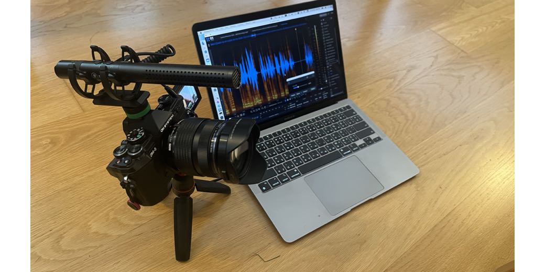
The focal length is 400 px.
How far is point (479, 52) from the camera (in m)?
1.047
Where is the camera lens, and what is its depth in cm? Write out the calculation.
Position in the image: (217, 149)
Opposite edges: (167, 139), (263, 160)
Apparent size = √((263 − 167)² + (160 − 139)²) = 98 px
True size ≈ 13.2 cm
Depth = focal length × true size / apparent size = 400 × 13.2 / 98 = 53.9 cm
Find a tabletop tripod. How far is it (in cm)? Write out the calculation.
Position in the image: (186, 209)
Opposite edges: (176, 259), (197, 180)
Apparent size = √((197 − 176)² + (259 − 180)²) = 82 px
True size ≈ 12.5 cm
Depth = focal length × true size / apparent size = 400 × 12.5 / 82 = 61.0 cm
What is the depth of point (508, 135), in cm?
82.9
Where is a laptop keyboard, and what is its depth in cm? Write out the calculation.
Position in the image: (312, 145)
Opposite edges: (259, 184), (366, 123)
Apparent size = √((366 − 259)² + (184 − 123)²) = 123 px
True size ≈ 23.1 cm
Depth = focal length × true size / apparent size = 400 × 23.1 / 123 = 75.1 cm
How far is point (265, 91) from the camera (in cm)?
74.1
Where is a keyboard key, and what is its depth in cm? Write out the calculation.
Position in the image: (319, 162)
Opposite edges: (299, 171), (340, 153)
Apparent size = √((340 − 299)² + (171 − 153)²) = 45 px
True size ≈ 8.1 cm
Depth = focal length × true size / apparent size = 400 × 8.1 / 45 = 72.0 cm
